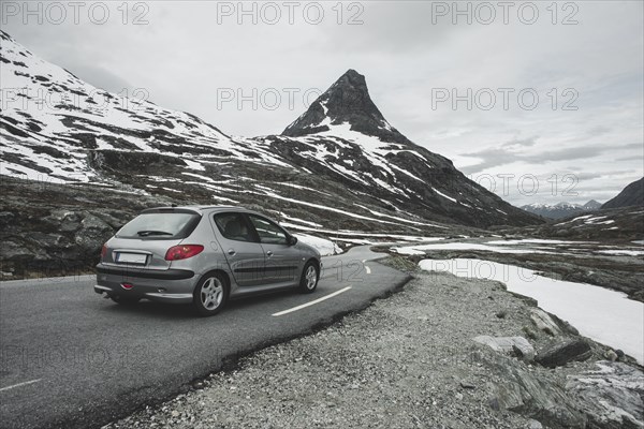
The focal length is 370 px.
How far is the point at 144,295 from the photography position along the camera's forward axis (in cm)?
687

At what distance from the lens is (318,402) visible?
427cm

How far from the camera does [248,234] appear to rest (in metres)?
8.43

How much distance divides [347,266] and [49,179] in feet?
219

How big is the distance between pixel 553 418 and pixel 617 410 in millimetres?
2242

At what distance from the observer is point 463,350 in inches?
258

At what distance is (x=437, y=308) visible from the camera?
9.89 m

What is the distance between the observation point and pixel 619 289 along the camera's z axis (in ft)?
76.8

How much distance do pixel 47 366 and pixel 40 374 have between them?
0.26 metres

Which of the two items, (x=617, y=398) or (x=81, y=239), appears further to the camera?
(x=81, y=239)

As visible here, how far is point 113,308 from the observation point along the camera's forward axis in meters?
7.73

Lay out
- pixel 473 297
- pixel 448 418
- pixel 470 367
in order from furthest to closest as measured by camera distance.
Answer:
pixel 473 297, pixel 470 367, pixel 448 418

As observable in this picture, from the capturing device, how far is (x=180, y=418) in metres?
3.70

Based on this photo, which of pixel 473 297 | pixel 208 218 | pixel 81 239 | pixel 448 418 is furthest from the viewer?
pixel 81 239

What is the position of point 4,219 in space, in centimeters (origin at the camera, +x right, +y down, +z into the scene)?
(-1181, 18, 1380)

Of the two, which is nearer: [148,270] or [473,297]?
[148,270]

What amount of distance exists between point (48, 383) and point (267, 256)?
490cm

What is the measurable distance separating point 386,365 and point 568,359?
4.95 metres

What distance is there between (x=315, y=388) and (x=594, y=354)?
8011 millimetres

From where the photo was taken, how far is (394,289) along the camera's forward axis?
40.1 ft

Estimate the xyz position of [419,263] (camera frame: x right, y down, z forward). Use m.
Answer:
(7.48, 3.76, 28.55)

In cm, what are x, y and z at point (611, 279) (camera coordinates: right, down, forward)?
(1972, 443, 2527)

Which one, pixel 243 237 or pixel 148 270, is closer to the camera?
pixel 148 270
